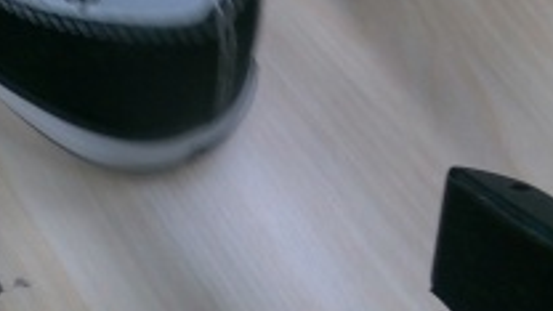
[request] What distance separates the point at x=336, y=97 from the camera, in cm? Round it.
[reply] 20 cm
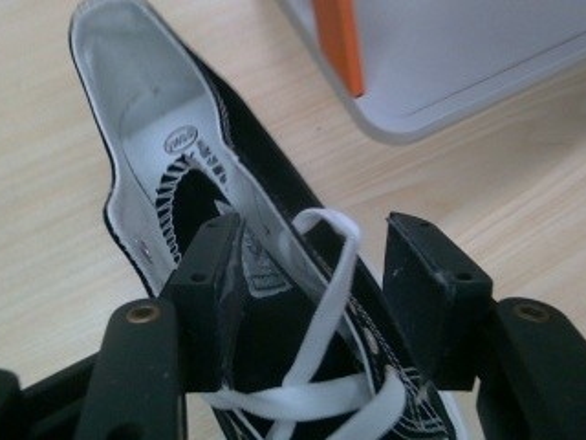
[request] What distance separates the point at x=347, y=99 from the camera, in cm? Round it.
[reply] 22 cm
